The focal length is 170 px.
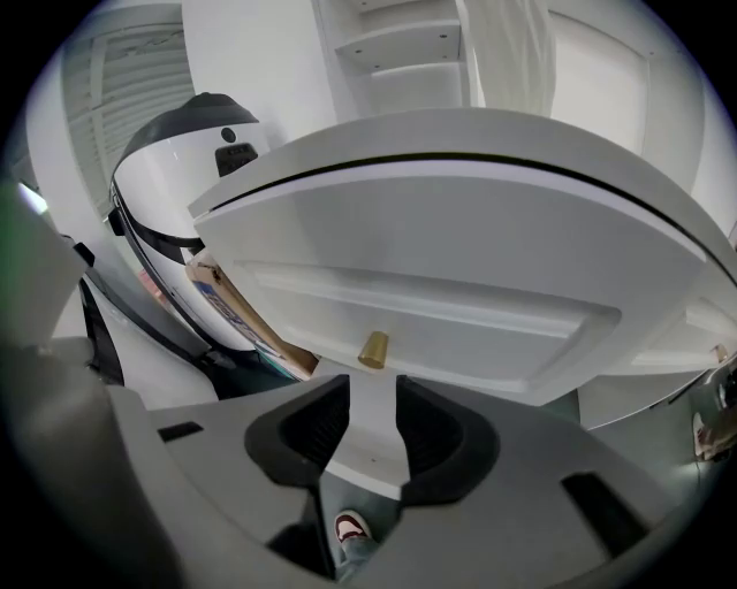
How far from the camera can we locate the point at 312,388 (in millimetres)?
79

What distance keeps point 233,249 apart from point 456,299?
0.578 ft

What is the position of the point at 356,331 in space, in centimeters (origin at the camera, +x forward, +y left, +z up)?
(14.7, 1.5, -3.2)

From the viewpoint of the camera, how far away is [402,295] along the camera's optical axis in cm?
9.9

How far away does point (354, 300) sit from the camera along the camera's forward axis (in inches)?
4.53

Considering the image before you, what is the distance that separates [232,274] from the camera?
0.164 metres

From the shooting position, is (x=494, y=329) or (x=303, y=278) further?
(x=303, y=278)

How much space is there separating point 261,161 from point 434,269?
10.4 cm

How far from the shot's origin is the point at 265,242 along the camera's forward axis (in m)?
0.104

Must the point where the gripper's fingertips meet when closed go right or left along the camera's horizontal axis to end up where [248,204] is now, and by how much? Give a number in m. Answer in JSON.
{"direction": "left", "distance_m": 0.069}

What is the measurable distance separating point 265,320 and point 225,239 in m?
0.141

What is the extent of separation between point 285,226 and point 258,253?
4.6cm

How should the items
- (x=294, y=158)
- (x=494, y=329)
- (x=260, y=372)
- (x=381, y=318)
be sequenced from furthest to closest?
1. (x=260, y=372)
2. (x=381, y=318)
3. (x=494, y=329)
4. (x=294, y=158)

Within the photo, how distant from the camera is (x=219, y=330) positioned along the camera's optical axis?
1.688 ft

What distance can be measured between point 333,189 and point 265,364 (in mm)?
784

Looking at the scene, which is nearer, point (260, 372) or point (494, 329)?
point (494, 329)

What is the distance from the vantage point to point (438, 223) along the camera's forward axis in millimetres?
61

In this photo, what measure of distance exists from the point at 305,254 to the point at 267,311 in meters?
0.140

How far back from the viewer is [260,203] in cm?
8.2

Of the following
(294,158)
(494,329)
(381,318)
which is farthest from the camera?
(381,318)

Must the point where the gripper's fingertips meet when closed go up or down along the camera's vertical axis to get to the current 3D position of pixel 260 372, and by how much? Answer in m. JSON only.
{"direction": "down", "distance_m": 0.347}

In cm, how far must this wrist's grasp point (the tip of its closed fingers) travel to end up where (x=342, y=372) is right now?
24.3

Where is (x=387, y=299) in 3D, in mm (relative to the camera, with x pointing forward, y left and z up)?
(106, -8, -3)

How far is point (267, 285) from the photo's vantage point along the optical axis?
5.83 inches

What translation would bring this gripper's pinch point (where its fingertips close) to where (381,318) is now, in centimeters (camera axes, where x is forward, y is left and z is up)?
(1.2, -1.3, 3.7)

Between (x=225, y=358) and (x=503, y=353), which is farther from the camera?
(x=225, y=358)

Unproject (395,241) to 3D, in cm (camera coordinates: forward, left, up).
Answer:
(7.3, -0.9, 2.3)
